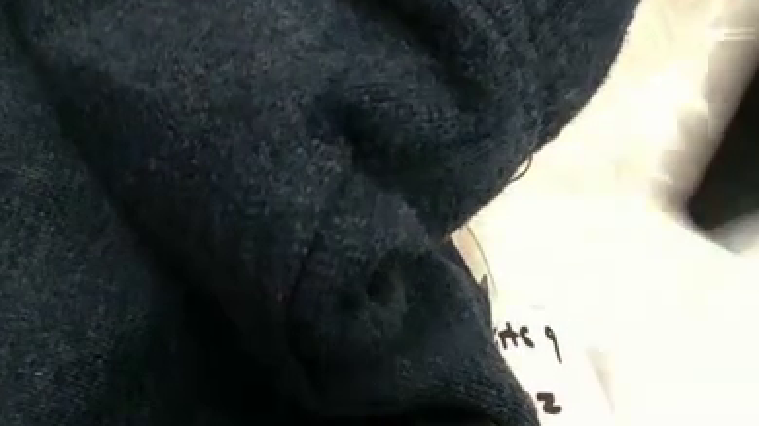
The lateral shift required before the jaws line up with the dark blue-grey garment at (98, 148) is 4 cm to the left.
